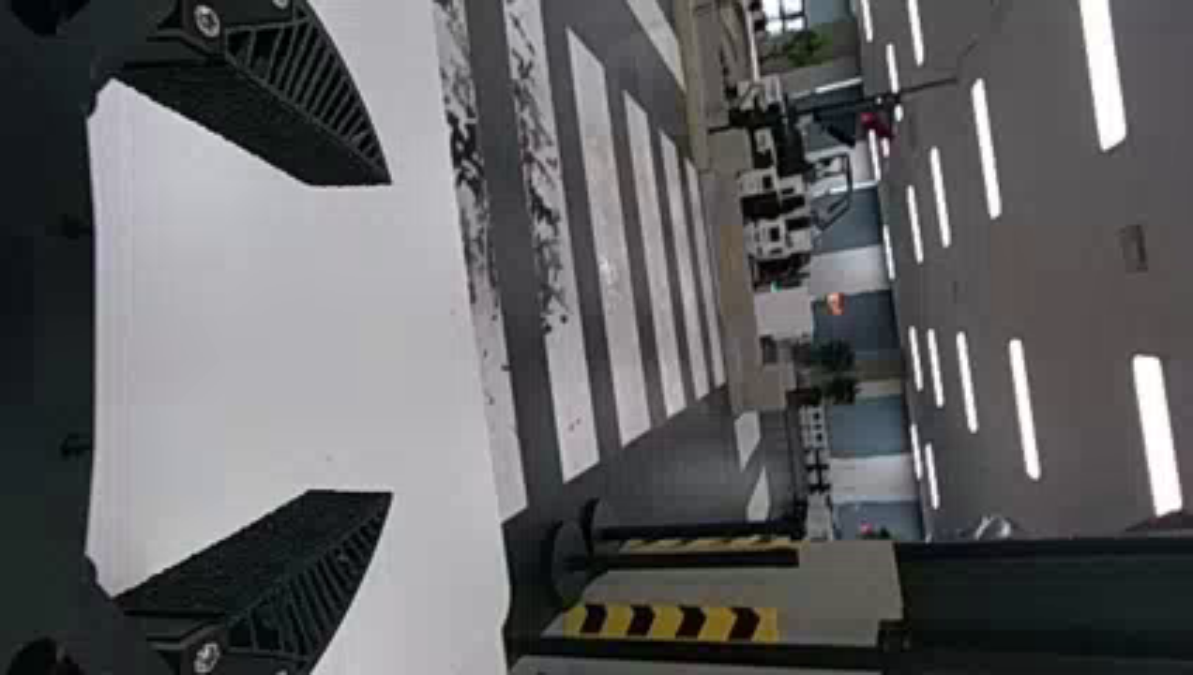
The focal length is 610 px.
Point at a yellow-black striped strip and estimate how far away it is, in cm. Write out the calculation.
Position in the image: (597, 622)
Endpoints: (567, 619), (777, 626)
Span in the image = √((777 − 567)² + (626 − 619)²) = 210 px
Real span ≈ 78.3 cm
Depth = focal length × real span ÷ span in the image = 610 × 78.3 ÷ 210 = 227.4 cm
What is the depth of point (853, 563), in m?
2.490
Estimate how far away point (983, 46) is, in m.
5.291
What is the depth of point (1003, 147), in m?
5.176
